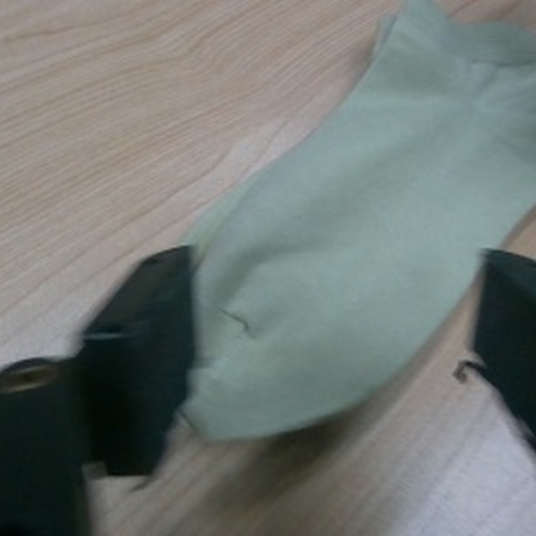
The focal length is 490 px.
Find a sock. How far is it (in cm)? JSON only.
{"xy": [378, 257], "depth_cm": 14.9}
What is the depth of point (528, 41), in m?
0.197
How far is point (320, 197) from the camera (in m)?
0.150
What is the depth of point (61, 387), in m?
0.064
